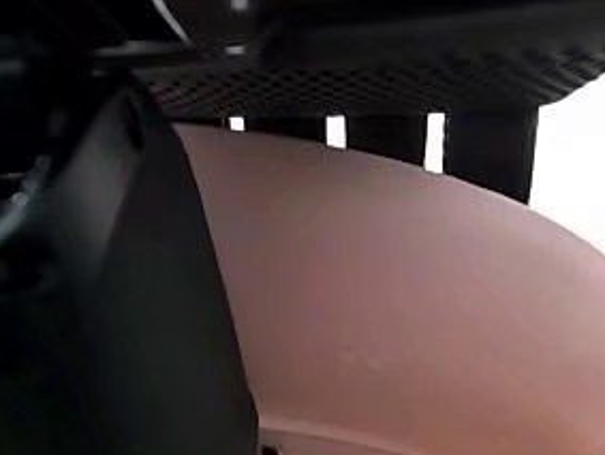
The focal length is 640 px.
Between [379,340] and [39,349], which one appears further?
[379,340]

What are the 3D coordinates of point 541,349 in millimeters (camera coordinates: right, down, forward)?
(32, 16, 82)

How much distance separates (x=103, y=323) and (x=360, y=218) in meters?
0.035

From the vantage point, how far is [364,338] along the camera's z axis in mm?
78

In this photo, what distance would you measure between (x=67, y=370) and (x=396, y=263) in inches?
1.59

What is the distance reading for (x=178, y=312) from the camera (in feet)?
0.204

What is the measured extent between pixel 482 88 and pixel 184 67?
0.113 feet

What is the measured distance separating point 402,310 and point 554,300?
2.1cm

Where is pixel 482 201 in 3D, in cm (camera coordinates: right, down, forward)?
(2.2, -0.3, 8.0)

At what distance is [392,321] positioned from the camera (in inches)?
3.09

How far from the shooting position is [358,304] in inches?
3.06

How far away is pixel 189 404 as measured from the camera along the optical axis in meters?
0.062

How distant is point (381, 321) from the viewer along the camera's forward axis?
0.078 m

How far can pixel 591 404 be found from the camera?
3.40 inches

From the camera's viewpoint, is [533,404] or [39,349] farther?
[533,404]

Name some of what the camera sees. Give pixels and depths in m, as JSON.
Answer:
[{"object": "pink bowl", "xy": [443, 340], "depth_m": 0.079}]

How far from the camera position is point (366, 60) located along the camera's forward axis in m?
0.063
